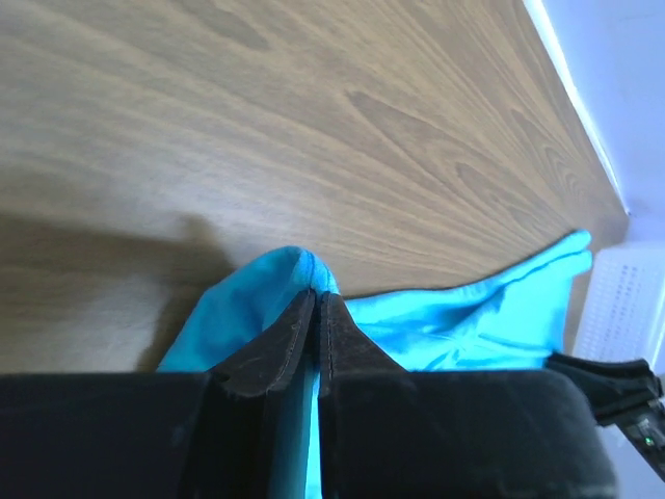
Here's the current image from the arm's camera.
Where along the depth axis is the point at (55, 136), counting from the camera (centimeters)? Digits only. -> 12.4
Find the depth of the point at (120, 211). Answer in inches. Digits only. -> 5.6
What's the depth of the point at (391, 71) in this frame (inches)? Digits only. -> 8.8
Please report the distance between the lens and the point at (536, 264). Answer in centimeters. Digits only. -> 45.3
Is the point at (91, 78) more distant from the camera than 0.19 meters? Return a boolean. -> False
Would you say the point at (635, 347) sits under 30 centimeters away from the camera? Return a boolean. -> False
